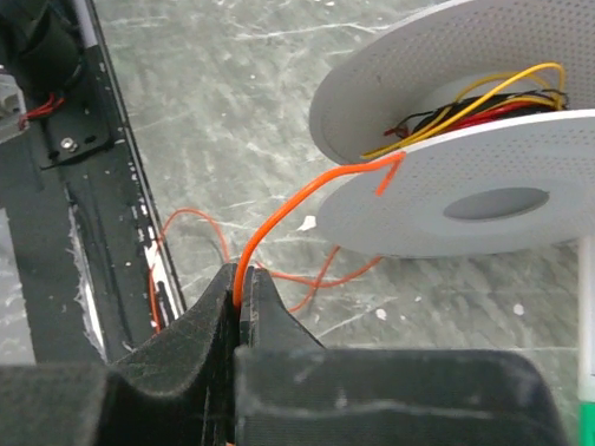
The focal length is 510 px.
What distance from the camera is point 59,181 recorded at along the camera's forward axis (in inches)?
17.01

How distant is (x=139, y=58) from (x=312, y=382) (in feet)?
1.627

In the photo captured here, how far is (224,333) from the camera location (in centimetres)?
9.6

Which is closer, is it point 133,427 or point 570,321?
point 133,427

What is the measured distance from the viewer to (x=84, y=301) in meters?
0.394

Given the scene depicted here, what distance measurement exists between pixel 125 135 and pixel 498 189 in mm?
323

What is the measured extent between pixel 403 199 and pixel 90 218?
0.275m

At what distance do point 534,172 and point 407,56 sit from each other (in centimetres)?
8.2

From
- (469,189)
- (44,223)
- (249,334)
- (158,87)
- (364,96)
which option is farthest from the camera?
(158,87)

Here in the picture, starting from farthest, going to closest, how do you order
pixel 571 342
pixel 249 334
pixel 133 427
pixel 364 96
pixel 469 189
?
1. pixel 571 342
2. pixel 364 96
3. pixel 469 189
4. pixel 249 334
5. pixel 133 427

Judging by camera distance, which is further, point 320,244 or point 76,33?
point 76,33

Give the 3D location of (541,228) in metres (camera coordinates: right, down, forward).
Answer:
(0.152, 0.003, 0.329)

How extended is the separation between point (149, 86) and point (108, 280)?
7.19 inches

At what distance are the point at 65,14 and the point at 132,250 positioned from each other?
26.0 centimetres

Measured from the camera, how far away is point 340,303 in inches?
15.04

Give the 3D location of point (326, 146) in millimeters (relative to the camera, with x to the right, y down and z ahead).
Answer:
(18, -49, 328)

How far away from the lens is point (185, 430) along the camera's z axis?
48mm

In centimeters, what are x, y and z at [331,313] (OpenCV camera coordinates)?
(2.4, 6.6, 38.0)

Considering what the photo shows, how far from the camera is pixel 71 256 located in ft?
1.338

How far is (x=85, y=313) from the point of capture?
39.1 cm

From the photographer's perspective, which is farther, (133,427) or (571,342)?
(571,342)

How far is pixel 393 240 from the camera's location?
1.080 feet

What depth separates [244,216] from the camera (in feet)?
1.351
